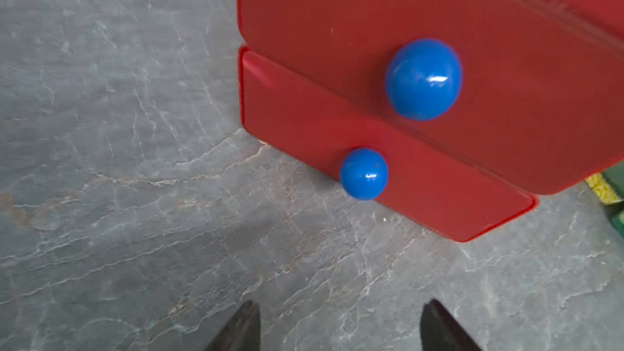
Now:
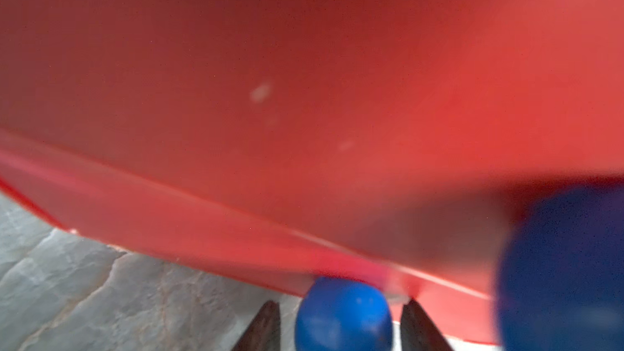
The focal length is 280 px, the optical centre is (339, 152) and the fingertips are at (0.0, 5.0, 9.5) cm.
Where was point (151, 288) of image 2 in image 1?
[275, 161]
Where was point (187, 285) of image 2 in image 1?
[290, 164]
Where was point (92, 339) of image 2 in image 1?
[251, 173]
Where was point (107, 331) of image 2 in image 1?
[256, 171]
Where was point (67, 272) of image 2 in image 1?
[242, 146]
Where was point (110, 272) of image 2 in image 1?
[259, 150]
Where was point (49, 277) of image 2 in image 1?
[236, 146]
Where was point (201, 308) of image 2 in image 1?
[296, 175]
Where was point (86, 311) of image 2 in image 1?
[249, 162]
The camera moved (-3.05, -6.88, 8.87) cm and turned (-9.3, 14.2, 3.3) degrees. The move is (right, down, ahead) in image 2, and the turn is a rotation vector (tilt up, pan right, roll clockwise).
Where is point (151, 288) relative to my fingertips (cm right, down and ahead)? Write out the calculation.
In image 1: (275, 161)
Lens distortion: small
With the camera's turn undone = (275, 161) rotated by (9.3, -14.2, -3.3) degrees = (194, 120)
Parallax in y = 120 - 288 = -168 px
Pixels from centre = 120 - 152 = -32 px
Depth = (focal length * move down - pixels from centre * move ahead) / parallax = (280 * (-6.88) - (-32) * 8.87) / (-168) = (-1926.4 - (-283.84)) / (-168) = -1642.56 / (-168) = 9.8 cm
Right of the camera ≈ -6.6 cm
Down from the camera ≈ 4.5 cm
Offset = (right, down, depth) - fingertips = (-6.6, 4.5, 9.8) - (0.0, 5.0, 9.5) = (-6.6, -0.5, 0.3) cm
Is that point where the fingertips would close? no
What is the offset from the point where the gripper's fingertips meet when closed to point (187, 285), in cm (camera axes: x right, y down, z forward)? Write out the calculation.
In image 1: (290, 164)
Lens distortion: small
With the camera's turn undone = (290, 164) rotated by (9.3, -14.2, -3.3) degrees = (212, 122)
Parallax in y = 122 - 285 = -163 px
Pixels from centre = 122 - 152 = -30 px
Depth = (focal length * move down - pixels from centre * move ahead) / parallax = (280 * (-6.88) - (-30) * 8.87) / (-163) = (-1926.4 - (-266.1)) / (-163) = -1660.3 / (-163) = 10.2 cm
Right of the camera ≈ -5.5 cm
Down from the camera ≈ 4.5 cm
Offset = (right, down, depth) - fingertips = (-5.5, 4.5, 10.2) - (0.0, 5.0, 9.5) = (-5.5, -0.5, 0.7) cm
Is that point where the fingertips would close? no
